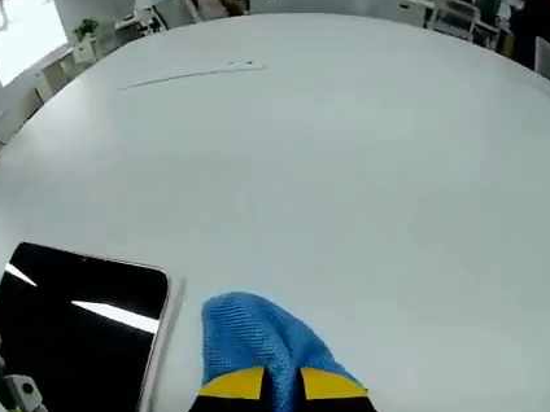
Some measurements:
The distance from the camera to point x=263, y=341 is ten centimetres.
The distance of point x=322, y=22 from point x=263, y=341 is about seventy-six centimetres.
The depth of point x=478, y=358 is eleven centimetres.
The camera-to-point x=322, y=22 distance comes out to sixty centimetres.
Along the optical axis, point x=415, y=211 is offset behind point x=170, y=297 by four centimetres.
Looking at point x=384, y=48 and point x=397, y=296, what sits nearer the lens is point x=397, y=296.
